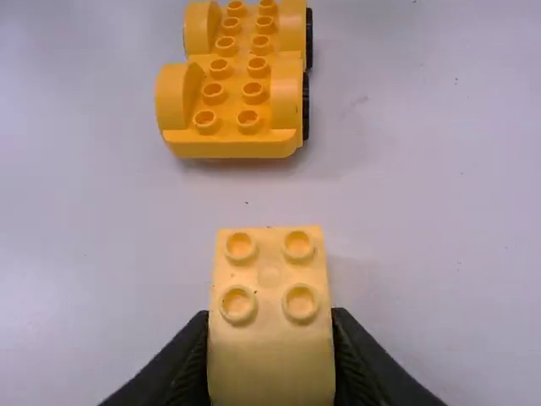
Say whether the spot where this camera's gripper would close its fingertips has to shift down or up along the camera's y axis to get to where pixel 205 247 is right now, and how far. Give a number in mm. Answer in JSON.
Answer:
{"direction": "up", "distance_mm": 20}

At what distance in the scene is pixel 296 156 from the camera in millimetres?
141

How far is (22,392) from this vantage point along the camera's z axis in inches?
3.98

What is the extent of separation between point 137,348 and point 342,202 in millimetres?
87

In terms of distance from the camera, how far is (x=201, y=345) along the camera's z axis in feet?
0.259

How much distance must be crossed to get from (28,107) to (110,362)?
151mm

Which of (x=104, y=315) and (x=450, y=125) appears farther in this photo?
(x=450, y=125)

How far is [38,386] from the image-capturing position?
102mm

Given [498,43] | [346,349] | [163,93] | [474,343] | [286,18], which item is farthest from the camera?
[498,43]

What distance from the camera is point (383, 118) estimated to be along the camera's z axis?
0.484 feet

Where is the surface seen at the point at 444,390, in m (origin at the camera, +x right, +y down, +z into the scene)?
(0.048, 0.051, 0.091)

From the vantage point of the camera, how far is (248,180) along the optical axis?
0.136m

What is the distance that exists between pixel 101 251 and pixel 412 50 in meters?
0.176

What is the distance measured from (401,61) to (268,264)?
13.5 centimetres

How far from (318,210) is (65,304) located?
0.096 meters

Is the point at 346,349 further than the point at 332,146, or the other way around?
the point at 332,146

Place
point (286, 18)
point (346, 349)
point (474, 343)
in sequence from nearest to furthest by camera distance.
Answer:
1. point (346, 349)
2. point (474, 343)
3. point (286, 18)

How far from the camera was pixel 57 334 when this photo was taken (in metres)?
0.110

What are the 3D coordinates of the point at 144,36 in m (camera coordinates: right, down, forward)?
(-0.079, -0.106, 0.205)

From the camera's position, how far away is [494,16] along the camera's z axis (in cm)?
18.0

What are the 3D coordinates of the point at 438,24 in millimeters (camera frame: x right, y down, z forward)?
(92, -101, 181)

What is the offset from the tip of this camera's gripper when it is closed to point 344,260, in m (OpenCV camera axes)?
(0.024, -0.016, 0.019)

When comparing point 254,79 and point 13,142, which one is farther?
point 13,142

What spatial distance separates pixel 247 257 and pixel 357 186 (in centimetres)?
5.9

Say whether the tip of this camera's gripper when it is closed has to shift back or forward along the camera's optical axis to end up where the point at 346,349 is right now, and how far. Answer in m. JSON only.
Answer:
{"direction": "back", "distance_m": 0.019}

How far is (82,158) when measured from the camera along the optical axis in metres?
0.153

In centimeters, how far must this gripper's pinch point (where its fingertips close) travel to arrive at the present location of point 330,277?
2.7
